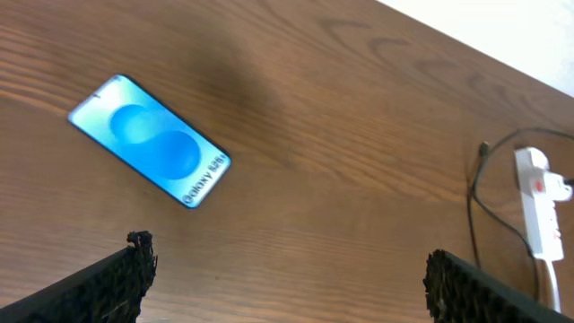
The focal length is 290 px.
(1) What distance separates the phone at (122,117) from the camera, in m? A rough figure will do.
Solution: I'd say 0.31 metres.
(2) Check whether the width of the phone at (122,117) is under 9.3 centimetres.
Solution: yes
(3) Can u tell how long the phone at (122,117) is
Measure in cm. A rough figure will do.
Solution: Around 16 centimetres, longest side.
